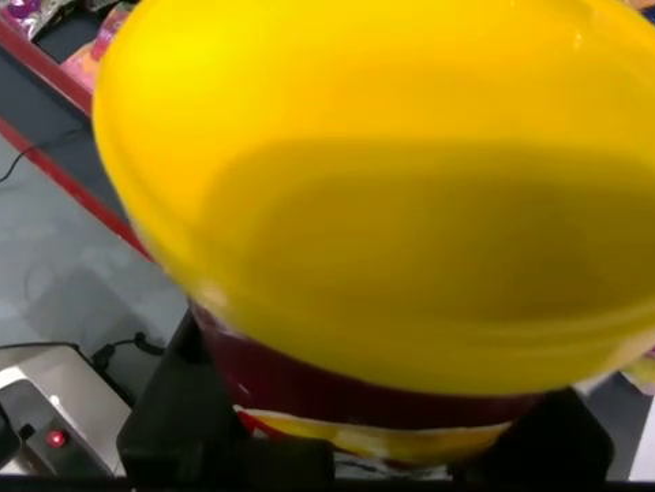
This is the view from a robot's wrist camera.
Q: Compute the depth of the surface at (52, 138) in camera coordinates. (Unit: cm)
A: Approx. 109.3 centimetres.
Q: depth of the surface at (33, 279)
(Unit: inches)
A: Approx. 42.3 inches.
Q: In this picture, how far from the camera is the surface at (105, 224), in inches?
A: Approx. 42.6 inches.
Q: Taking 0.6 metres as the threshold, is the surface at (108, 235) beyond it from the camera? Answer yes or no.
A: Yes.
